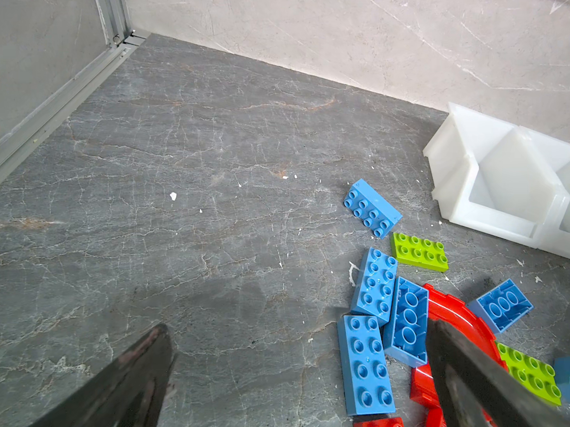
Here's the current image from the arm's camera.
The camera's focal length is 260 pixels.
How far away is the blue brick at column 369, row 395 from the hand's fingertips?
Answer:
143 mm
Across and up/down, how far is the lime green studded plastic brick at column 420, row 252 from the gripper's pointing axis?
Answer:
Right: 139 mm, down: 102 mm
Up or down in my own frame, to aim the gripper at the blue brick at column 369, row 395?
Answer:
Down
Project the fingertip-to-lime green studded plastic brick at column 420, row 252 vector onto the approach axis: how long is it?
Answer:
177 mm
